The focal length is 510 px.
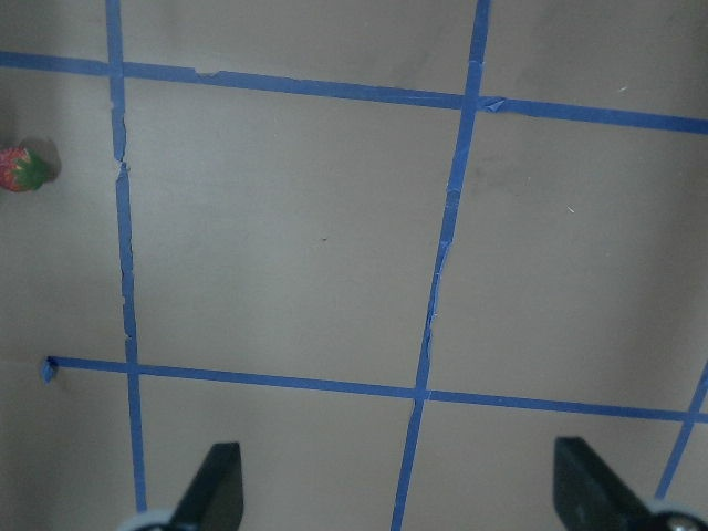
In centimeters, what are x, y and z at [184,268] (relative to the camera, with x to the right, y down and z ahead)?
(-13.3, 0.1, 39.7)

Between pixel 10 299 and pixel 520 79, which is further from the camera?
pixel 10 299

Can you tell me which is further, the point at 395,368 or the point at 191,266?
the point at 395,368

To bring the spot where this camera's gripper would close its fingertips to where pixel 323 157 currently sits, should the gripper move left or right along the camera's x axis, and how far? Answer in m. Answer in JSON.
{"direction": "left", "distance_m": 0.035}

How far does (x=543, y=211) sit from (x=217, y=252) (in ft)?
0.808

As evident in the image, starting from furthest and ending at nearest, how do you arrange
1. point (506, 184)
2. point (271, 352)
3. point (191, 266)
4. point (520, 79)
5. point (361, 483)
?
point (361, 483), point (271, 352), point (191, 266), point (506, 184), point (520, 79)

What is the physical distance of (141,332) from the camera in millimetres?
418

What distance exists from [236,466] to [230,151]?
27.0 cm

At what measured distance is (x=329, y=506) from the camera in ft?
1.572

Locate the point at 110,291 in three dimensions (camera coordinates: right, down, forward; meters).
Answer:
(-0.194, 0.019, 0.405)

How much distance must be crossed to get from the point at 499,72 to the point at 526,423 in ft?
0.945

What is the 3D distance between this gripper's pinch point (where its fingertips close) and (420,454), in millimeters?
319

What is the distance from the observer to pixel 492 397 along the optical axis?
0.435m

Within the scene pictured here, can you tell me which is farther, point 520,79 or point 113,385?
point 113,385

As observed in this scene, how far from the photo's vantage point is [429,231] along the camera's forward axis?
1.263 feet

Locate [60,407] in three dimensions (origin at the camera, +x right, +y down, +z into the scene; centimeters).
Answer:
(-25.7, 12.2, 44.5)

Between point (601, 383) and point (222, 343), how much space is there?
31.6 cm

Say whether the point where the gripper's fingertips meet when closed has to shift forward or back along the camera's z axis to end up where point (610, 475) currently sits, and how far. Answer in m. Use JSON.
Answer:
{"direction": "back", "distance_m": 0.038}

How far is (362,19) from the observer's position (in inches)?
13.18

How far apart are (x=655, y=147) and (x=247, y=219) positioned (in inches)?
11.68

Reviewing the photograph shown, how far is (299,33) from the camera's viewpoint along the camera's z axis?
1.110 feet

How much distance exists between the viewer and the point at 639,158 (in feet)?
1.192

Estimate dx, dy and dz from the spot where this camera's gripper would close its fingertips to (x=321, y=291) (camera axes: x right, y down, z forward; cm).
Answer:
(-3.9, -3.9, 24.2)

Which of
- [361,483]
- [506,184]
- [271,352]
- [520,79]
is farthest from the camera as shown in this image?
[361,483]

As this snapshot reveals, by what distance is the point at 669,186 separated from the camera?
0.370 metres

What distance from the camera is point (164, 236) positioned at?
0.388m

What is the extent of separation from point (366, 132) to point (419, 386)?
213 mm
